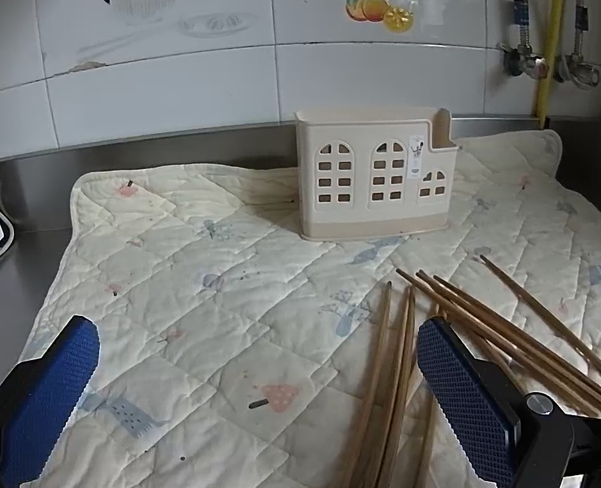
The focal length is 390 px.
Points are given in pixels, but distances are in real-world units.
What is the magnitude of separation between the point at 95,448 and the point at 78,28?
49.8 cm

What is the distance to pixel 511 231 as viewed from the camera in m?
0.469

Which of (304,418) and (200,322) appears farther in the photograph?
(200,322)

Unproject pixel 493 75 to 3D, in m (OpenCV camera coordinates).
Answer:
(0.316, -0.258, 0.534)

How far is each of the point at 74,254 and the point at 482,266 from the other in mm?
489

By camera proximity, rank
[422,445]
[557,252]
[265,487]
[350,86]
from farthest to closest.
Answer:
[350,86], [557,252], [422,445], [265,487]

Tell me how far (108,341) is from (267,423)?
0.542 ft

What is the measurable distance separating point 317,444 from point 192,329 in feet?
0.511

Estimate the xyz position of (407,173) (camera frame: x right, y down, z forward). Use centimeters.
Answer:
(12.3, -7.9, 43.6)

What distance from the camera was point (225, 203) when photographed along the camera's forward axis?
1.730 feet

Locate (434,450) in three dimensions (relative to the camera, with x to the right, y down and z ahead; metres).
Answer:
(0.093, 0.139, 0.228)

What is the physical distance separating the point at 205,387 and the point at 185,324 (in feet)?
0.256

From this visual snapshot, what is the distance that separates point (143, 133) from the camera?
50.2 cm

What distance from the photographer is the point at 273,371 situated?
11.68 inches

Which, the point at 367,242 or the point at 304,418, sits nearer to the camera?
the point at 304,418

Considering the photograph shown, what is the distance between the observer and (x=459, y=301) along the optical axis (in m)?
0.354

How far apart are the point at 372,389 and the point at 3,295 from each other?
0.437 metres

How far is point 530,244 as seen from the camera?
0.438m

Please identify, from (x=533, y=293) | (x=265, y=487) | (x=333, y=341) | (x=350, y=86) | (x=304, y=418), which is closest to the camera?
(x=265, y=487)

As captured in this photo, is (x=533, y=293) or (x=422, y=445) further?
(x=533, y=293)

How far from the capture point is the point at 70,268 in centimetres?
41.6

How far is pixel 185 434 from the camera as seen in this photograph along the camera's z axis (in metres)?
0.242

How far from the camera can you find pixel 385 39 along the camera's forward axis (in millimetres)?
488
